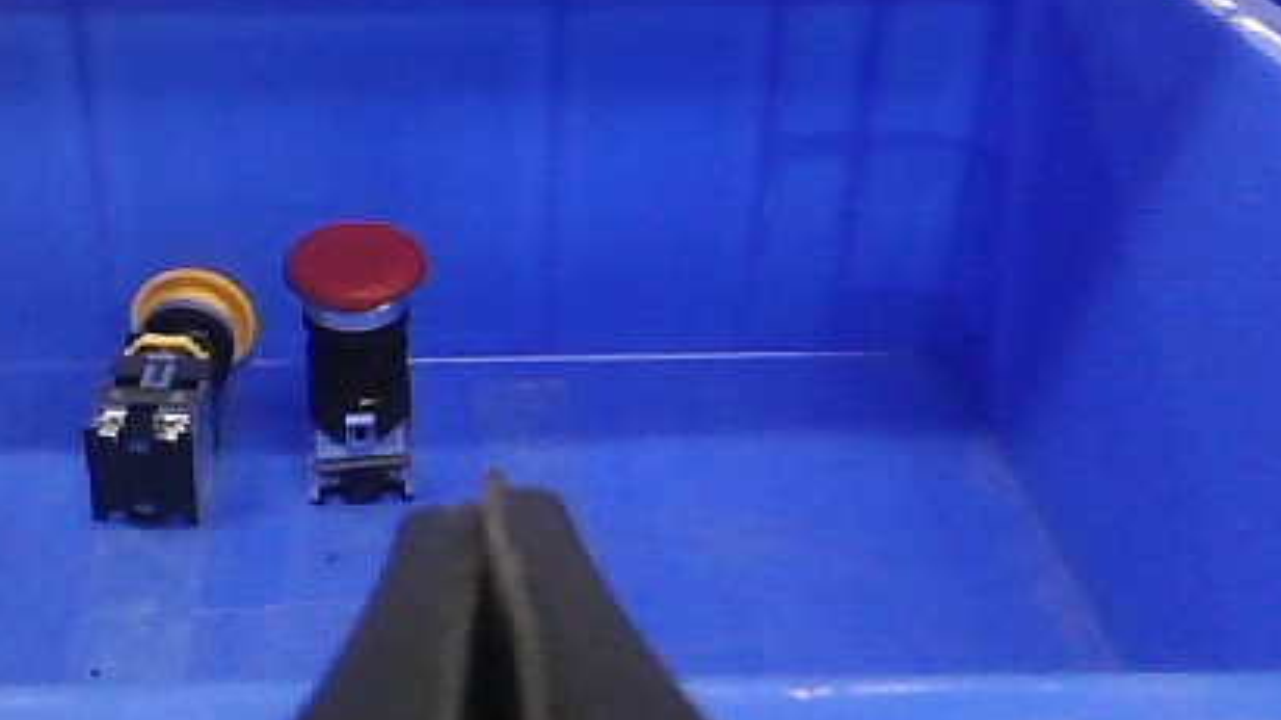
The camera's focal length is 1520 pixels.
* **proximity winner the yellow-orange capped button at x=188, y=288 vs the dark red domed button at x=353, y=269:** The dark red domed button.
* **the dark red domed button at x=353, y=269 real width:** 37 mm.
